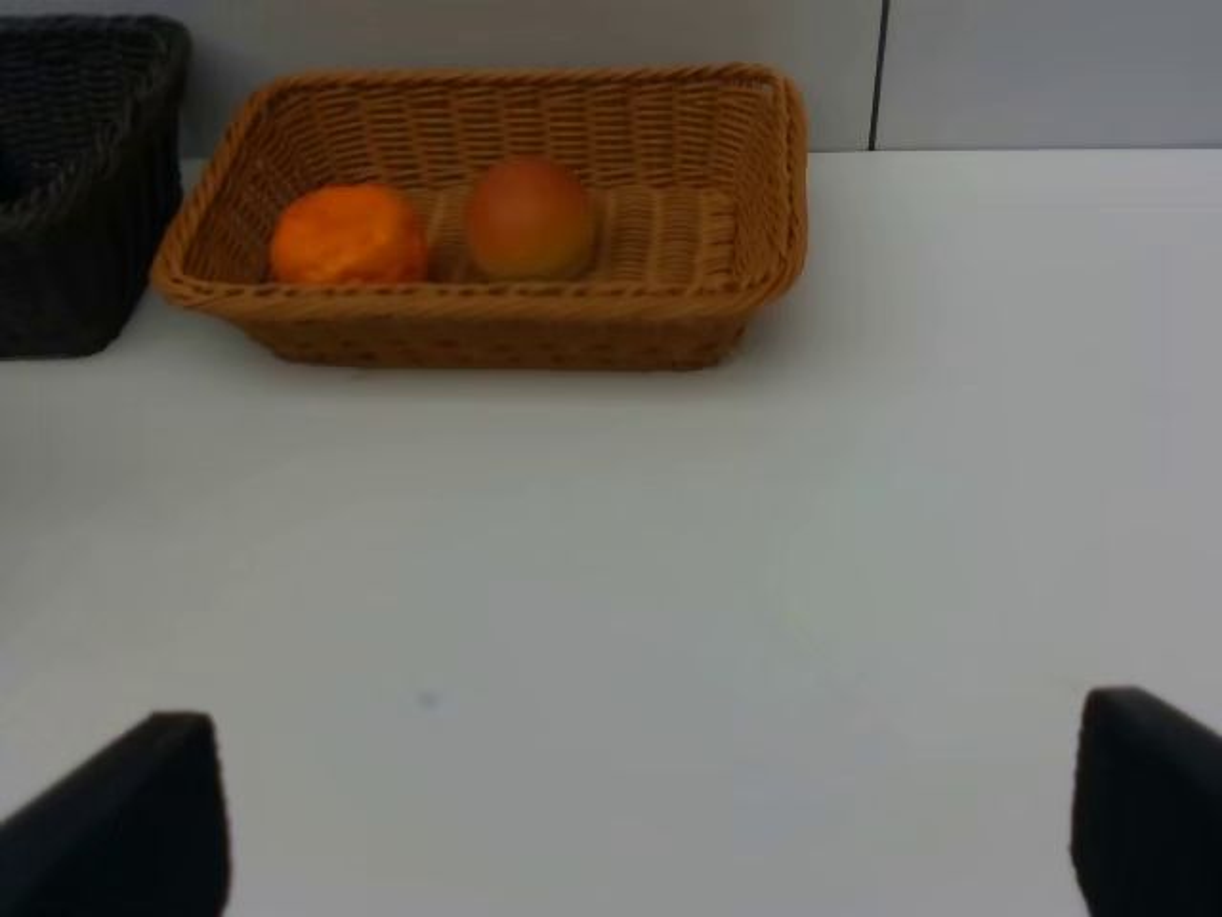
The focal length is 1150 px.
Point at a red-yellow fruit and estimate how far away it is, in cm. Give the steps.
Position in the image: (531, 218)
Edge pixels: (466, 218), (596, 218)
Span in the image = 596 - 466 = 130 px
Real span: about 6.4 cm
Depth = focal length * real span / span in the image = 1150 * 6.4 / 130 = 56.6 cm
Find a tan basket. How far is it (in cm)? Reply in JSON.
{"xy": [690, 153], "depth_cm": 62.8}
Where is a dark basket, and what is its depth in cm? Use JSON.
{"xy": [90, 85], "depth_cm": 62.9}
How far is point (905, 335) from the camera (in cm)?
55.5
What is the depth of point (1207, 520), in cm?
46.1
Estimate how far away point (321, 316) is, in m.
0.505
